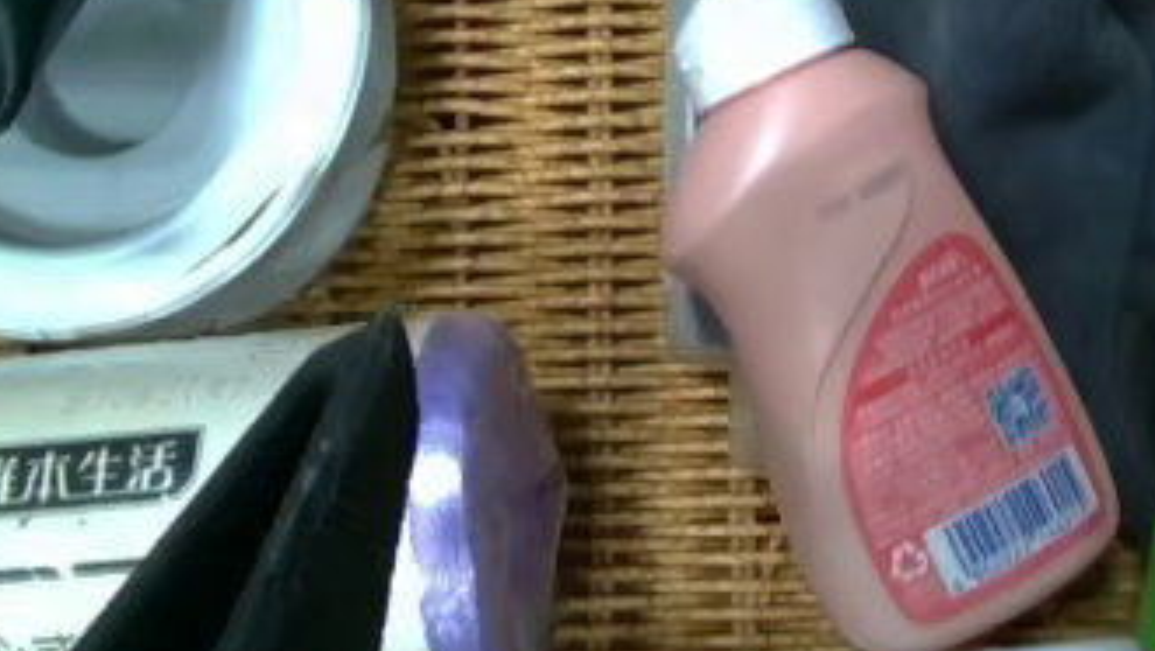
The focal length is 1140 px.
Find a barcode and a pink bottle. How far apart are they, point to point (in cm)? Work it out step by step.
Barcode: at (995, 537), depth ≈ 18.0 cm
Pink bottle: at (925, 428), depth ≈ 17.8 cm
Difference in the image plane ≈ 2.1 cm
Depth difference = 18.0 − 17.8 = 0.2 cm
Distance = √(difference in the image plane² + depth difference²) = √(2.1² + 0.2²) = 2.1 cm
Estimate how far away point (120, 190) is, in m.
0.20
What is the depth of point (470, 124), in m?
0.23
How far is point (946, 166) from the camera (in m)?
0.18
